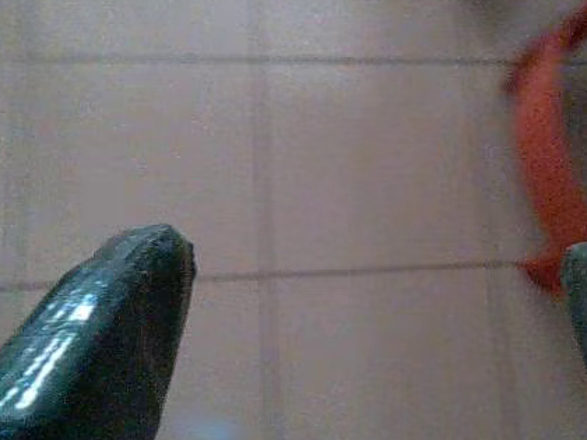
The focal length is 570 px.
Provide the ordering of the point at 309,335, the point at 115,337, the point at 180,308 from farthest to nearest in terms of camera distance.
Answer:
the point at 309,335 → the point at 180,308 → the point at 115,337

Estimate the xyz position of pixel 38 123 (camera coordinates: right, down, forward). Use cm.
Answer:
(-33.9, -12.8, 80.0)

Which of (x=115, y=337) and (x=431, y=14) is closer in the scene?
(x=115, y=337)

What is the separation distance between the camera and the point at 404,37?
871mm

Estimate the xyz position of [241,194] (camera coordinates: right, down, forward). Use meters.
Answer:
(-0.070, -0.034, 0.786)

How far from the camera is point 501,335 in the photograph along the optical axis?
748mm

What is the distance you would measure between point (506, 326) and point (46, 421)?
2.529ft

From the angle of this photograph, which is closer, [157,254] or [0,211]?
[157,254]

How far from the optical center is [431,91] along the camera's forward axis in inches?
33.53

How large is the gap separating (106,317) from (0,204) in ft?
2.549

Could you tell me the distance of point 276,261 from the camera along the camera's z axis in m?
0.760

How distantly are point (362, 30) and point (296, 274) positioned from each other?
0.394 meters

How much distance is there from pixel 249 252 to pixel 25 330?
696 mm

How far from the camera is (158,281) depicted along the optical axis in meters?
0.084

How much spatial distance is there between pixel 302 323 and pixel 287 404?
4.05 inches

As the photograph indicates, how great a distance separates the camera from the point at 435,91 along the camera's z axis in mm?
852

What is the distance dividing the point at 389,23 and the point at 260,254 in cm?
41.5

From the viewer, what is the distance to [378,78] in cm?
85.4

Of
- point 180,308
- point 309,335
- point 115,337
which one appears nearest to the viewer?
point 115,337

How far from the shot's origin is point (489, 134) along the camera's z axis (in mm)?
835

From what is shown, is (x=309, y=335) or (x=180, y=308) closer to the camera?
(x=180, y=308)

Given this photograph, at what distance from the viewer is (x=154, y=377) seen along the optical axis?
3.32 inches

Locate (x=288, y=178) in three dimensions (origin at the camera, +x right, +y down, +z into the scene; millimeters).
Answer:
(-5, -58, 800)
